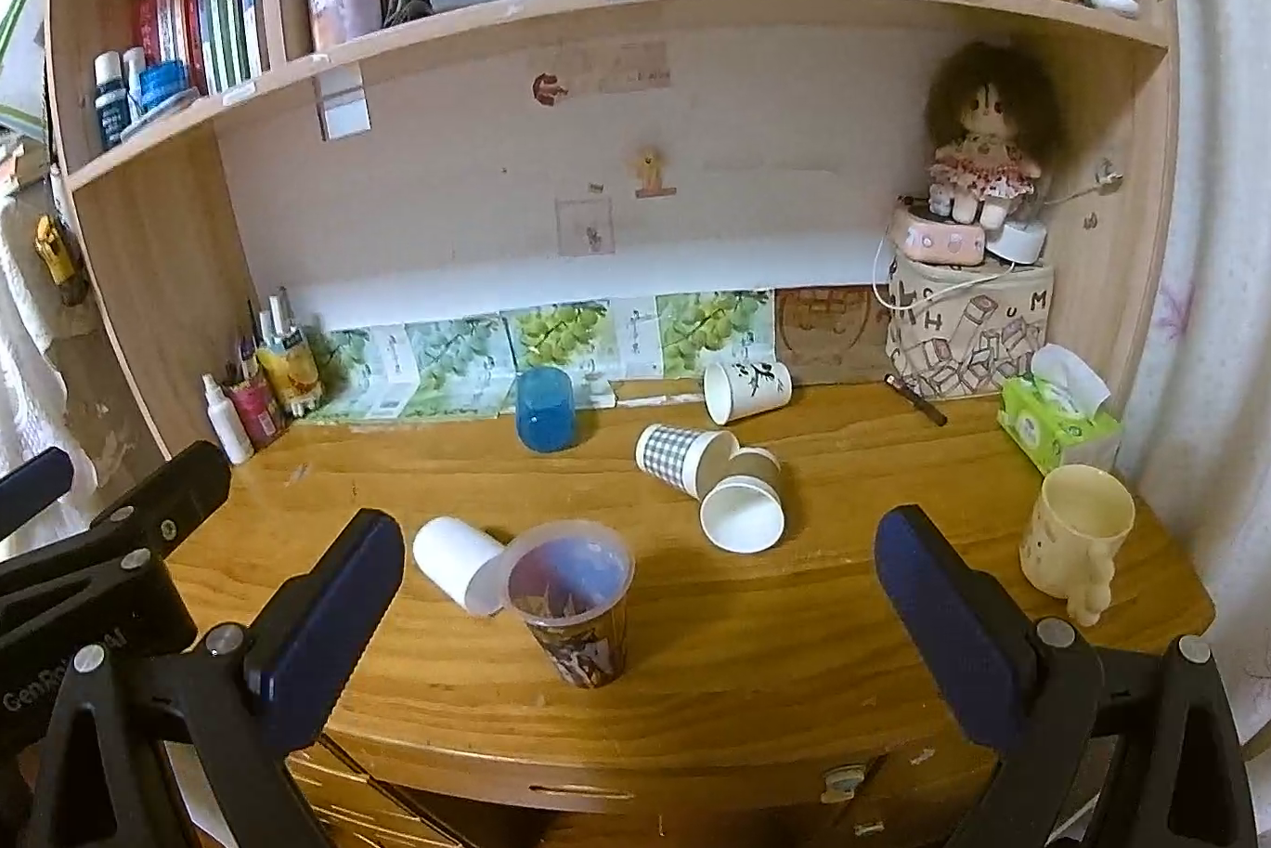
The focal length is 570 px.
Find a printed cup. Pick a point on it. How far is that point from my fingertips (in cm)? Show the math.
Where the fingertips would meet: at (646, 503), depth ≈ 12.9 cm
Printed cup: at (745, 390), depth ≈ 62.6 cm
Ahead = object depth - fingertip depth = 62.6 - 12.9 = 49.7 cm
Right of the fingertips ≈ 11.4 cm
Down from the fingertips ≈ 1.3 cm
Distance = √(ahead² + right² + down²) = √(49.7² + 11.4² + 1.3²) = 51.0 cm
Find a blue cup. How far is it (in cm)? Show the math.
Position in the image: (546, 409)
Edge pixels: (514, 409), (577, 409)
Apparent size = 577 - 514 = 63 px
Physical size ≈ 7.1 cm
Depth = focal length · physical size / apparent size = 570 · 7.1 / 63 = 64.2 cm
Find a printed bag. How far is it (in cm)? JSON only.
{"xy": [973, 312], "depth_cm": 58.2}
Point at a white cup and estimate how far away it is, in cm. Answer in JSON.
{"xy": [459, 561], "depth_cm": 42.7}
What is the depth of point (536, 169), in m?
0.682
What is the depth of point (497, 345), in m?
0.793
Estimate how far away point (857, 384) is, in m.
0.696
